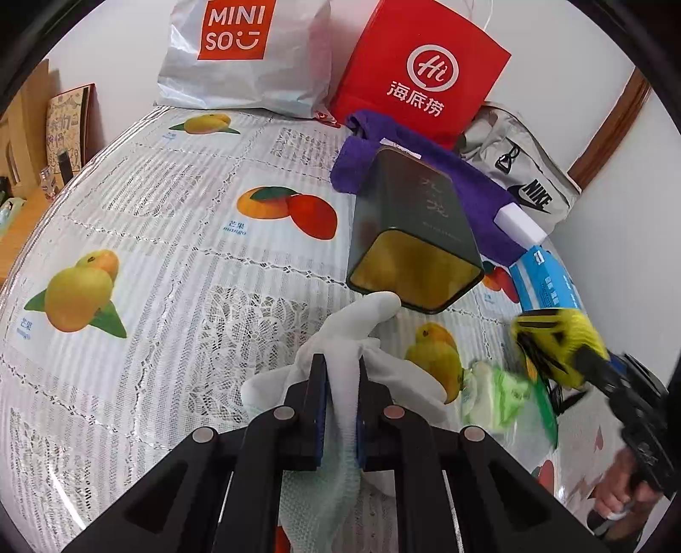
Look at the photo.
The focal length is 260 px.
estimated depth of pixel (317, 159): 26.0 centimeters
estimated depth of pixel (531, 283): 25.1 centimeters
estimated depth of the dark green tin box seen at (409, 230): 13.5 centimeters
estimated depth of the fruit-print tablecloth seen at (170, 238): 14.8 centimeters
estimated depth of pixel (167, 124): 21.4 centimeters
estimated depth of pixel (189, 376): 11.2 centimeters
